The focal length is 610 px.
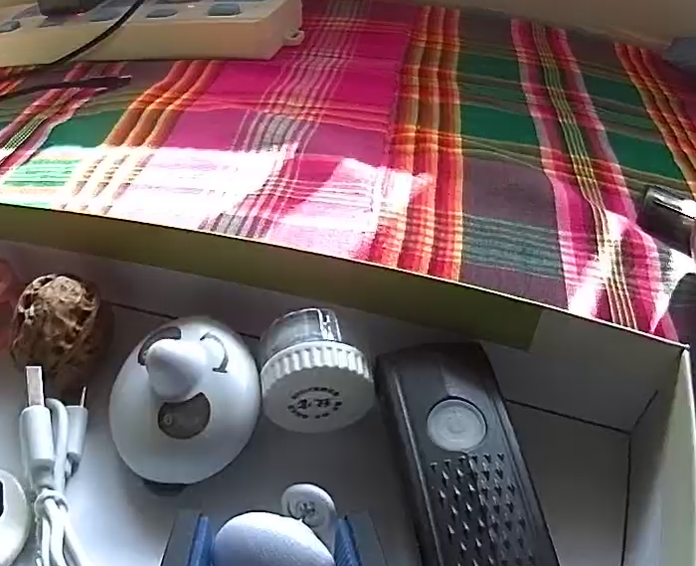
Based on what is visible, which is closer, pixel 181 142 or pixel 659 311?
pixel 659 311

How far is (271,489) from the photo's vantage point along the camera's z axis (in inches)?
5.33

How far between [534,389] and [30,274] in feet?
0.507

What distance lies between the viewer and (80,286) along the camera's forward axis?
151 mm

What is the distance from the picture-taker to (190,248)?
0.154 metres

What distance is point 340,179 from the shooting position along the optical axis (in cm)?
23.3

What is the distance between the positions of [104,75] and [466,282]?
254 millimetres

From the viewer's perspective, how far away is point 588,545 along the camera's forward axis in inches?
4.95

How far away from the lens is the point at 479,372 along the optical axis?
0.135m

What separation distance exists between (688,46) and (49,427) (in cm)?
41.8

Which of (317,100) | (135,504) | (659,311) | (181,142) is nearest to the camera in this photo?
(135,504)

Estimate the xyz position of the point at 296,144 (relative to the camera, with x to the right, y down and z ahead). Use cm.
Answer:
(-2.0, -5.8, 25.1)

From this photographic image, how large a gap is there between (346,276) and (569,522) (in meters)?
0.079

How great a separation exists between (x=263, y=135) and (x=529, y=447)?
0.567ft

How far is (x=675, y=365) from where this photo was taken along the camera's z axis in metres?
0.128

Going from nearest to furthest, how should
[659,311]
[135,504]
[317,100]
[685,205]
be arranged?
[135,504] < [659,311] < [685,205] < [317,100]

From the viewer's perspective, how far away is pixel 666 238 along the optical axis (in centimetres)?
21.3

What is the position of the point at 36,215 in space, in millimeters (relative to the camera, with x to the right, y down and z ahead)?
(-90, -22, 163)

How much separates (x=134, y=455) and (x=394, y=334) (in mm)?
68

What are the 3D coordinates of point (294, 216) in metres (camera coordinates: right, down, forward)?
(-0.018, -0.024, 0.215)

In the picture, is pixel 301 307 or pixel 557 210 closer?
pixel 301 307

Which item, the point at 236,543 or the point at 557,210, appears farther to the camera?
the point at 557,210

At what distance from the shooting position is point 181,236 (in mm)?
153
